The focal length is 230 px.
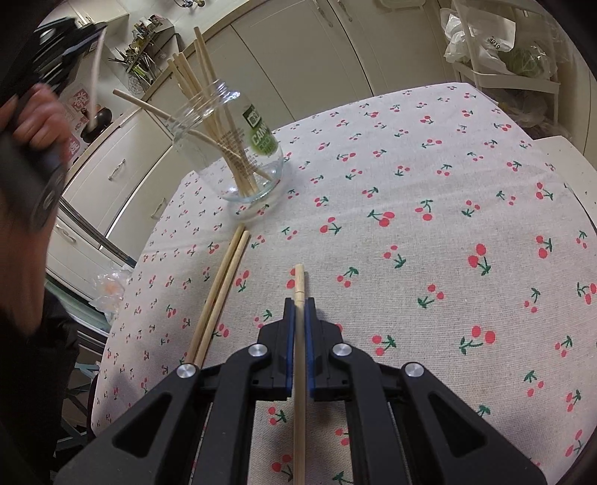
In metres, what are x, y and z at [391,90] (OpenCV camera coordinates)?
(0.347, -0.609, 0.669)

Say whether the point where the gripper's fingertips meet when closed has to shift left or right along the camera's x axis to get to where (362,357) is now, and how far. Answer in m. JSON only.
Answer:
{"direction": "right", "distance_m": 0.021}

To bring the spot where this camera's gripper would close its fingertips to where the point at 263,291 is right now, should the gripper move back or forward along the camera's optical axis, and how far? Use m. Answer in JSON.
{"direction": "forward", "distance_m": 0.024}

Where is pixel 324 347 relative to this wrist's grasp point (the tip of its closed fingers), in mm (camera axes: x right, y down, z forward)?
(8, 0, -48)

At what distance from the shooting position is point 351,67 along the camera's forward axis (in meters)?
0.634

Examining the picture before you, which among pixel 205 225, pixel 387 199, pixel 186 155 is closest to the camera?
pixel 387 199

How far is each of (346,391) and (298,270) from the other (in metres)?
0.088

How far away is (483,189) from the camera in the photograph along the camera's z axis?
0.360 feet

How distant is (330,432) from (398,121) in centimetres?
25.5

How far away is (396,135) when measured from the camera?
179mm

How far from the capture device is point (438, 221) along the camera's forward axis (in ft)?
0.388

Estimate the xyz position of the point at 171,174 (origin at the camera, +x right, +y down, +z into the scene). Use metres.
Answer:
(-0.764, -0.448, 1.152)

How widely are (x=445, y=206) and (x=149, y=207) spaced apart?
1310 mm

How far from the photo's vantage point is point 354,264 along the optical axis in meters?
0.132

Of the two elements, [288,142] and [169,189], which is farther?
[169,189]

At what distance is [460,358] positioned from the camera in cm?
7.5

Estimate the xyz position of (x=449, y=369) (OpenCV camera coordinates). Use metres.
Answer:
(0.065, 0.053, 0.075)

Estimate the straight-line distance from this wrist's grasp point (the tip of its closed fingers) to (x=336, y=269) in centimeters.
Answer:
3.3

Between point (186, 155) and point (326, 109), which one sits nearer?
point (186, 155)

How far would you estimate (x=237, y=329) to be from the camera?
5.71 inches

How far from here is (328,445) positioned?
0.079 meters

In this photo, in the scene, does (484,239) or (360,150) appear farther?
(360,150)

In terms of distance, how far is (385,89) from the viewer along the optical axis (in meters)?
0.673

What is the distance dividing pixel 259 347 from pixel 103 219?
121.0cm

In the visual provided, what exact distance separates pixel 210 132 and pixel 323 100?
2.777 feet

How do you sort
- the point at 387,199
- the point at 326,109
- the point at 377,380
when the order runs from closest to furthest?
the point at 377,380 < the point at 387,199 < the point at 326,109

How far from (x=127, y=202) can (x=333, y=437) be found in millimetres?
1283
